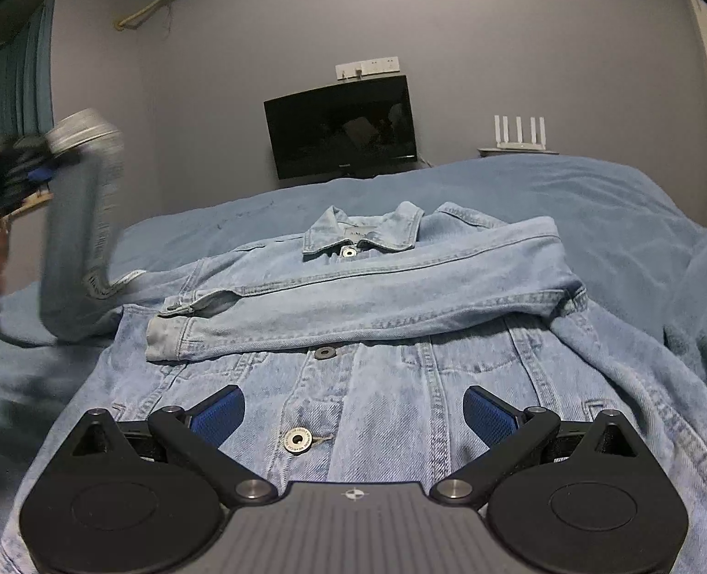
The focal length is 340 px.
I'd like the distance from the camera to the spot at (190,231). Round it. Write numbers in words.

Sixty-six centimetres.

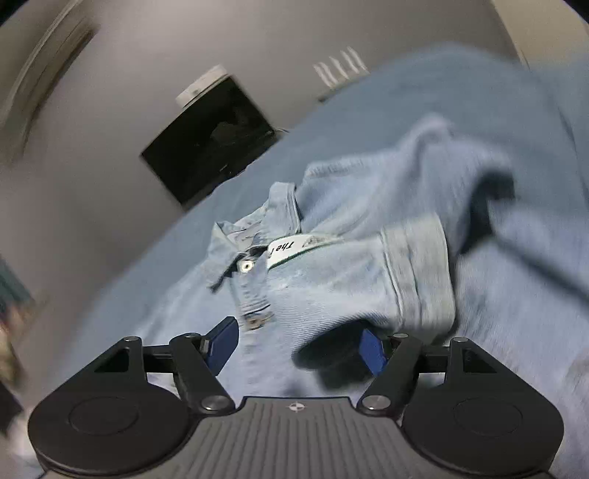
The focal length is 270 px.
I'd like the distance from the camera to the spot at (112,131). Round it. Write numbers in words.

One hundred fifty-six centimetres.

